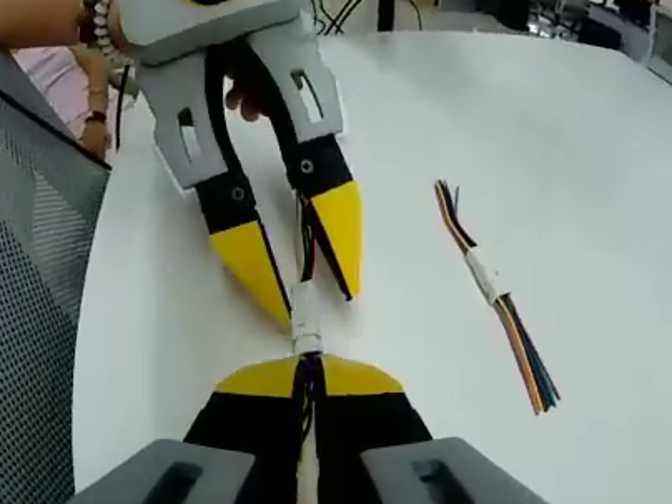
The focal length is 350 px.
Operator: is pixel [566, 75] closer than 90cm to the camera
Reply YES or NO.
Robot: YES
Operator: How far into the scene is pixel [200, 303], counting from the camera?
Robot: Its depth is about 17.4cm.
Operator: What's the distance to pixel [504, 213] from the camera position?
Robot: Approximately 22.1cm.
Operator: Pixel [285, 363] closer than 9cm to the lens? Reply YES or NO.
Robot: NO
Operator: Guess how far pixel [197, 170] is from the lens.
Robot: Somewhere near 13.7cm.
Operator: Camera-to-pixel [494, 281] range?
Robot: The depth is 17.6cm.
